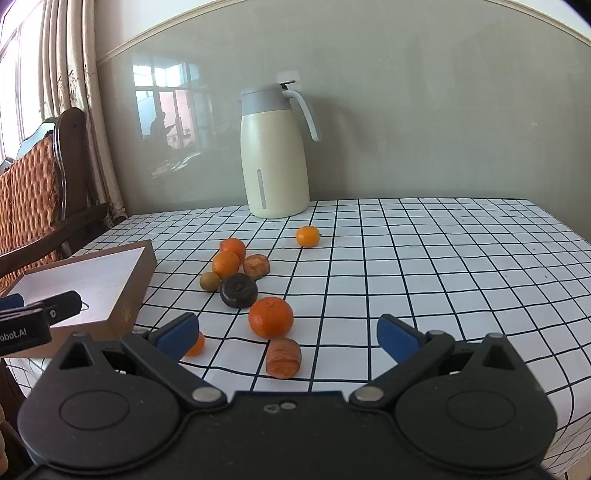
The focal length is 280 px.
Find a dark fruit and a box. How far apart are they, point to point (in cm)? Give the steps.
Dark fruit: at (239, 291), depth ≈ 29.9 cm
Box: at (137, 292), depth ≈ 32.1 cm
Gap in the image plane ≈ 14.6 cm
Depth gap = 32.1 - 29.9 = 2.2 cm
Distance = √(gap in the image plane² + depth gap²) = √(14.6² + 2.2²) = 14.8 cm
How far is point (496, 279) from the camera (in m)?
0.274
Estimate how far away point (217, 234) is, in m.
0.524
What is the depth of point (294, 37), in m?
0.495
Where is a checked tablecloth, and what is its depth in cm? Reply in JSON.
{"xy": [443, 259], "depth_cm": 33.9}
